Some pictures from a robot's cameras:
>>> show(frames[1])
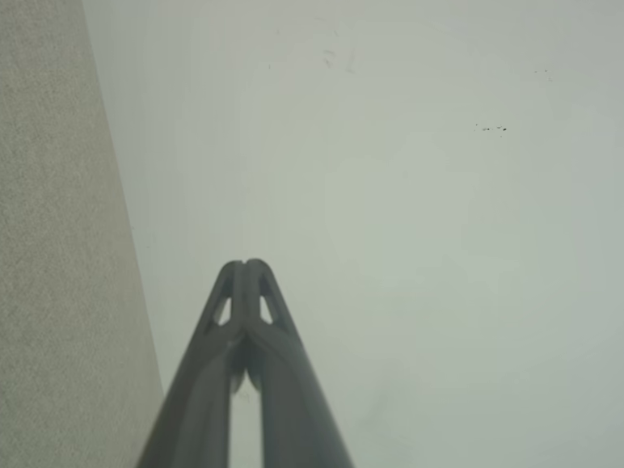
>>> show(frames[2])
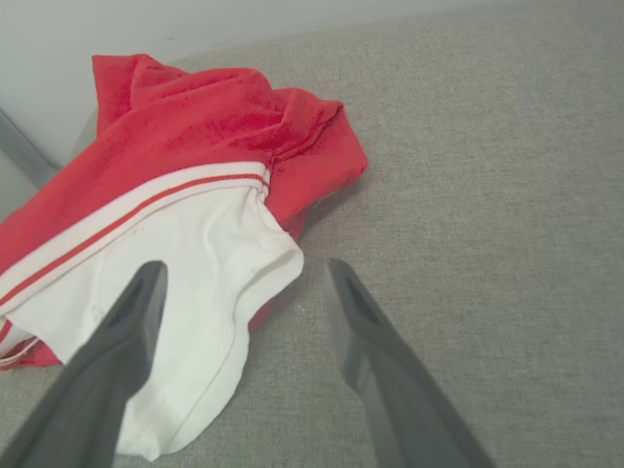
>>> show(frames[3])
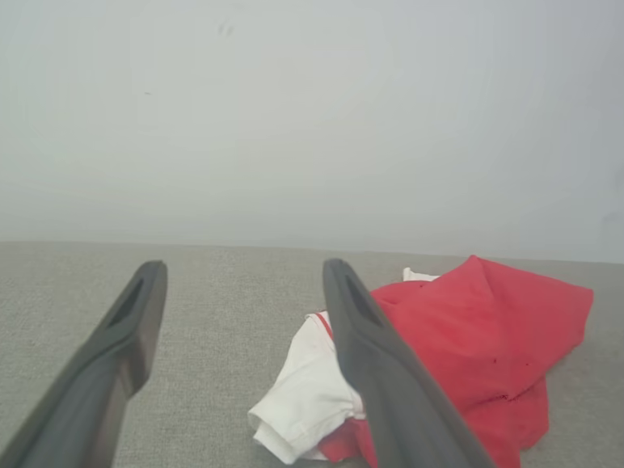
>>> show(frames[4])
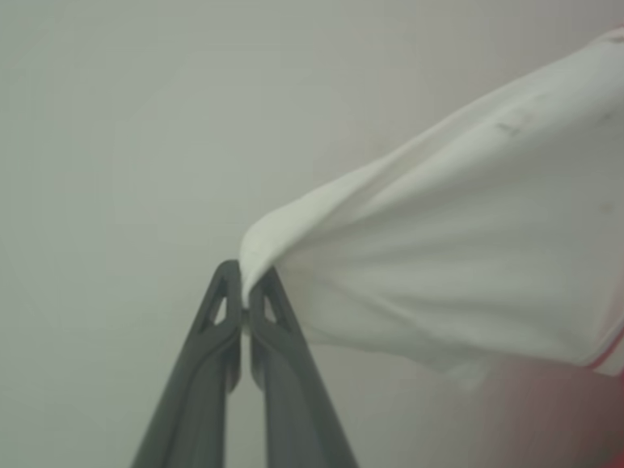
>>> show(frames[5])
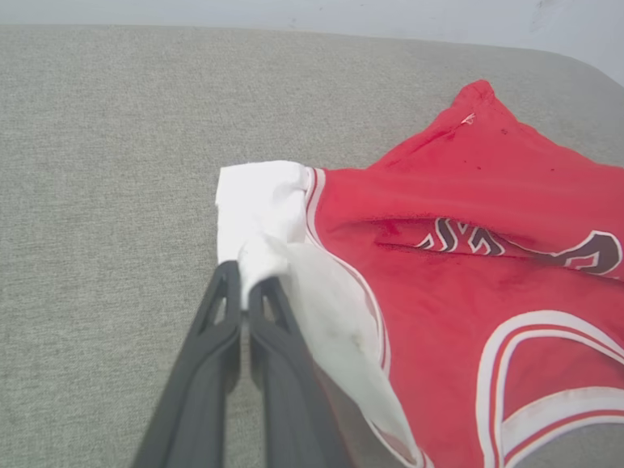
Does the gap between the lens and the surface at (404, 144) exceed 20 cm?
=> yes
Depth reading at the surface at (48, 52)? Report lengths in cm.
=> 31.6 cm
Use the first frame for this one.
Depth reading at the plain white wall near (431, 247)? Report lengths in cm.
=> 68.2 cm
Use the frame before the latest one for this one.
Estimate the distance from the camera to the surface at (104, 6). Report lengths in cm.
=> 20.1 cm
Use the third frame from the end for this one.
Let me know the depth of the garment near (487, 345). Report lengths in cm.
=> 27.9 cm
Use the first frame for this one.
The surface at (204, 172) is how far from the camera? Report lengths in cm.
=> 59.4 cm
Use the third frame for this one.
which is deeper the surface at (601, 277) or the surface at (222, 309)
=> the surface at (601, 277)
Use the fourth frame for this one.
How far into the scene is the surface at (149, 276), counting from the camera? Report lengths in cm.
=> 24.6 cm
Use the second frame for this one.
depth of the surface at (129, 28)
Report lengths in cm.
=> 48.3 cm
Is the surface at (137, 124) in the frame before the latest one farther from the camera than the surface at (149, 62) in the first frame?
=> no
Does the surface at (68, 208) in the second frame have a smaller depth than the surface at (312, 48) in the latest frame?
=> yes
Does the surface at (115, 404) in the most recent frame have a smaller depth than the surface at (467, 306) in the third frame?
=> yes
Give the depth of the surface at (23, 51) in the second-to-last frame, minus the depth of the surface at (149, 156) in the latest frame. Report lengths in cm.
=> -6.1 cm
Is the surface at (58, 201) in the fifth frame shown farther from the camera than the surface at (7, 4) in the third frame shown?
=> no
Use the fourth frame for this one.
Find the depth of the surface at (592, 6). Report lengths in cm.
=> 23.6 cm
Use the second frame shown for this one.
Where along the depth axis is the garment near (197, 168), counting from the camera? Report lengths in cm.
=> 18.9 cm
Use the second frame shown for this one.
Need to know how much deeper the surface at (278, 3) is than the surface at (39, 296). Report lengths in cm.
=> 28.5 cm
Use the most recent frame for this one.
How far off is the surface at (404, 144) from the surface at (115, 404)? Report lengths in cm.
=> 27.8 cm
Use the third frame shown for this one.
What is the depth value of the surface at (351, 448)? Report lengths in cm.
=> 23.8 cm
